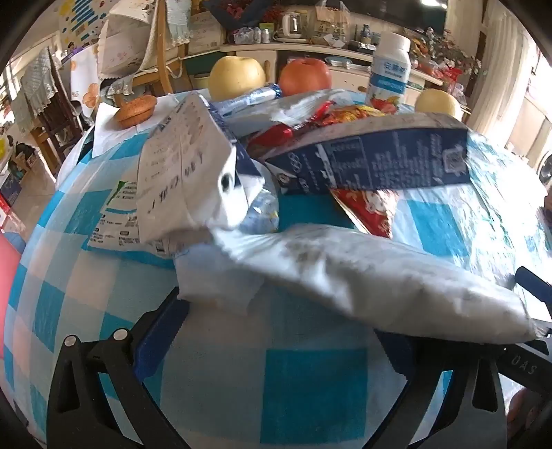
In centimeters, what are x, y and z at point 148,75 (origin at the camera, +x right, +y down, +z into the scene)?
(-75.3, -89.8, 82.4)

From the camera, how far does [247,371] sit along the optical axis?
0.096 meters

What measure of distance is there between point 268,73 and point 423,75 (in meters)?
1.008

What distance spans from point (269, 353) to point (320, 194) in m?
0.113

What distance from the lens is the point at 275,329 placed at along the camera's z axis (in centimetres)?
11.0

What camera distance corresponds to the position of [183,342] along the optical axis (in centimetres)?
10.3

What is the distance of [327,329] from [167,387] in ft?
0.333

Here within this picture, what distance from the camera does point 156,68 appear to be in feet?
2.651

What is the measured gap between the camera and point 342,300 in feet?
0.254

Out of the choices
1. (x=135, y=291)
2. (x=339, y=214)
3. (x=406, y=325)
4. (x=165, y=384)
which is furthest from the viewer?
(x=339, y=214)

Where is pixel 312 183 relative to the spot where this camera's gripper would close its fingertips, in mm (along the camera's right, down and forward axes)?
(25, -67, 19)

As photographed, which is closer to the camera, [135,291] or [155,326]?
[155,326]

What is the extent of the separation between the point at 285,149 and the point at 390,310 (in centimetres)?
12.0

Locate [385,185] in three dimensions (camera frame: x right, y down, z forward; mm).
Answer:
(71, -28, 125)

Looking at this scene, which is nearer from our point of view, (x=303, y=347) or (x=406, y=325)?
(x=406, y=325)

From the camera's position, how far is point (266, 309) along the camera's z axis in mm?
116

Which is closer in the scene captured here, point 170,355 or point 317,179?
point 170,355

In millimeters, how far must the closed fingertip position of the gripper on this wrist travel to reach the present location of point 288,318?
25

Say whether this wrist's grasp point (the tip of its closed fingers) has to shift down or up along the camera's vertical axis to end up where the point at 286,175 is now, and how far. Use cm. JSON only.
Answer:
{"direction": "up", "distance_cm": 7.3}

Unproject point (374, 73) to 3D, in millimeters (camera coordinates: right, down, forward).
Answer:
(132, -211, 208)

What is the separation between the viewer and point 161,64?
789 mm

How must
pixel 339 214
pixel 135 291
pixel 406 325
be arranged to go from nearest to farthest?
pixel 406 325, pixel 135 291, pixel 339 214

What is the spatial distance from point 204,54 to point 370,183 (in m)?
1.460

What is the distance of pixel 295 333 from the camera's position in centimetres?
10.8

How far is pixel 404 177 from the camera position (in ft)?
0.378

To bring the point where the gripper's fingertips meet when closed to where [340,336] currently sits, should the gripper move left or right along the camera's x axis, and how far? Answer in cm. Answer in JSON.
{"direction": "right", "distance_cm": 3.6}

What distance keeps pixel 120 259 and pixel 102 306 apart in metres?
0.040
